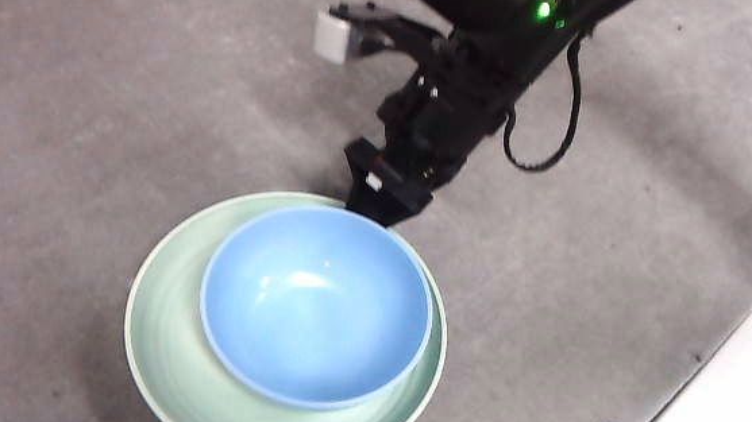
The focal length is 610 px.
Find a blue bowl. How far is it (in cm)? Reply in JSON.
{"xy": [316, 301], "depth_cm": 40.6}
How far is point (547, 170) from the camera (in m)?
0.524
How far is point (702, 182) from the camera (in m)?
0.552
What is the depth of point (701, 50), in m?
0.655
